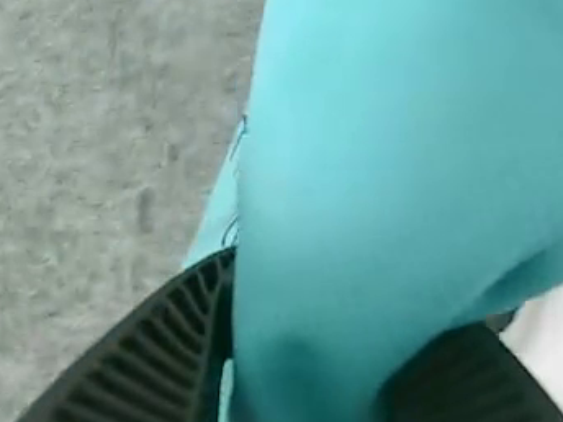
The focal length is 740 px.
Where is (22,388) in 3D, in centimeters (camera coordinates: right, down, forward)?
(-10.2, 7.0, 31.5)

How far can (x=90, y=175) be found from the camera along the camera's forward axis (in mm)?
307

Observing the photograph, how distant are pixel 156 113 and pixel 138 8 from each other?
0.043 metres

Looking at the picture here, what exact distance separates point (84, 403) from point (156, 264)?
0.212 meters

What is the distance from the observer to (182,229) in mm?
301

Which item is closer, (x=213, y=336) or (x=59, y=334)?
(x=213, y=336)

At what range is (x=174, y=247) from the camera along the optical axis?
0.992ft

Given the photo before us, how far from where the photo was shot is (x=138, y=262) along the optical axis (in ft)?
1.001

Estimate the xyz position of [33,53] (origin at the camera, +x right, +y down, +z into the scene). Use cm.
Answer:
(-10.0, -6.5, 30.8)

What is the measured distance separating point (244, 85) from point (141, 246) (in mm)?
76

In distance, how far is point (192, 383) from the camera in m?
0.099

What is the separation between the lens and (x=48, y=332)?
0.313 meters

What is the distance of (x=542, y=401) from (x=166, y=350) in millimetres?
50

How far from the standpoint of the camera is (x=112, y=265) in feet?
1.007

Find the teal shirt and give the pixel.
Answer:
(441, 77)

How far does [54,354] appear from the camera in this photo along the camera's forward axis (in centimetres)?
31.2

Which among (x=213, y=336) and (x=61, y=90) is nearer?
(x=213, y=336)
